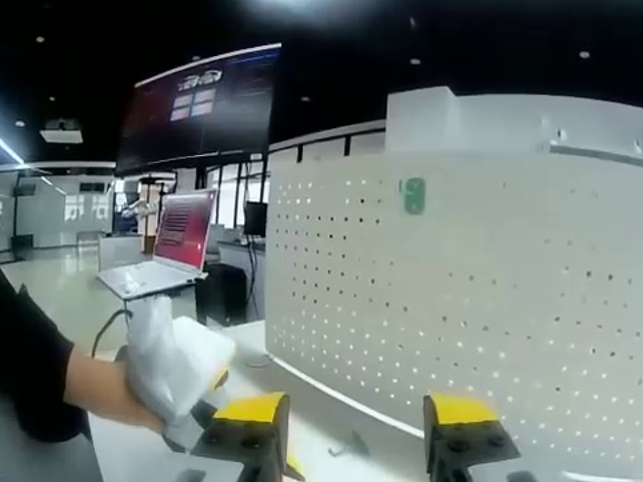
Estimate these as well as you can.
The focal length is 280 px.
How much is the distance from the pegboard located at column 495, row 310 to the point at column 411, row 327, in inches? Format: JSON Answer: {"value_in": 4.2}
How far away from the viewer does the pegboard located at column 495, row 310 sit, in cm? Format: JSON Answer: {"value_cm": 24.8}
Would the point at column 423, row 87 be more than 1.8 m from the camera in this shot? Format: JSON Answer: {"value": true}
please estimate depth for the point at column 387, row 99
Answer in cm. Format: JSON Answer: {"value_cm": 298.1}
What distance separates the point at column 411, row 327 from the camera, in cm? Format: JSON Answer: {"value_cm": 31.8}
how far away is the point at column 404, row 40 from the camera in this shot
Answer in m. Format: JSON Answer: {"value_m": 2.033}
